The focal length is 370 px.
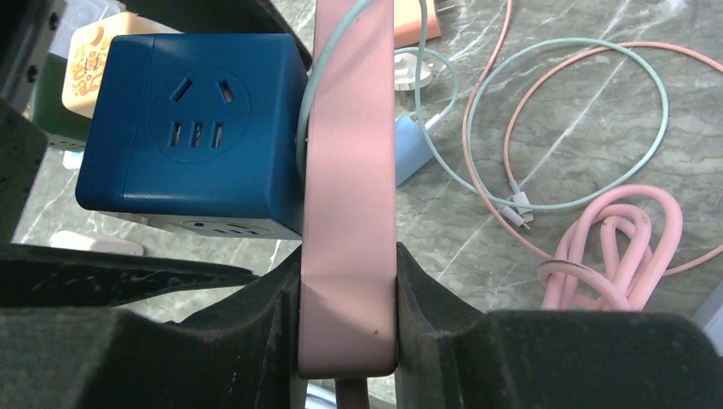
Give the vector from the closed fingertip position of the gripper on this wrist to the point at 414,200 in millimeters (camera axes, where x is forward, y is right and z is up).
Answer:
(135, 41, 20)

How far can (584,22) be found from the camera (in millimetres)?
264

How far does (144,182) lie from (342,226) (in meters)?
0.06

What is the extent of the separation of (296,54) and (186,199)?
0.184ft

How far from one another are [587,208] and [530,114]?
80 mm

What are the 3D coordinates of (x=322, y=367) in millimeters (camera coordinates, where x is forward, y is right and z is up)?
(99, -12, -44)

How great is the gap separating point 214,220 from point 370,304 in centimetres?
5.3

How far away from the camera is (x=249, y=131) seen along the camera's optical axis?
106 millimetres

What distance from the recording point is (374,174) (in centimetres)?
11.0

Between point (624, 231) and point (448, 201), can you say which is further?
point (448, 201)

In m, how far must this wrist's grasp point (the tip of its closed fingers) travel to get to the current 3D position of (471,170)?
0.15

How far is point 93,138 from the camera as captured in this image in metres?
0.11

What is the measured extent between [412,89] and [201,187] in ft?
0.68

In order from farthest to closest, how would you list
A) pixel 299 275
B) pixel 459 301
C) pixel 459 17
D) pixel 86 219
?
1. pixel 86 219
2. pixel 459 17
3. pixel 299 275
4. pixel 459 301

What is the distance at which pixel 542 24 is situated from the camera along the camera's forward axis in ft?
0.90

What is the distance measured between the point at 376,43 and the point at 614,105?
20.6 cm

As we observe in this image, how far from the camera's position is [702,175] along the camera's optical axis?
0.22 m

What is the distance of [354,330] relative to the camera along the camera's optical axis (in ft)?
0.33

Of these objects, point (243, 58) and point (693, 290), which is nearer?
point (243, 58)

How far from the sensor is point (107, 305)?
0.305ft

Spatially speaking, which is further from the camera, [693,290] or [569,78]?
[569,78]

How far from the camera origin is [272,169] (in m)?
0.10

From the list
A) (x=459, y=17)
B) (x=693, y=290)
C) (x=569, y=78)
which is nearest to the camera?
(x=693, y=290)

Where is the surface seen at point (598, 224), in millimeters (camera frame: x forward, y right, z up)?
(234, 147, -14)

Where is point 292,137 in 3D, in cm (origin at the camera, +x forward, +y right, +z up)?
(11.5, -2.4, 2.0)

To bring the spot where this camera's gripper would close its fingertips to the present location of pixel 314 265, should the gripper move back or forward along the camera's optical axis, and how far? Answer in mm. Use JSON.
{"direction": "back", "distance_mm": 45}

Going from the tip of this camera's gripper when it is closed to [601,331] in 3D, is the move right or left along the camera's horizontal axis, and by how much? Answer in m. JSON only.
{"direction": "right", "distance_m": 0.026}
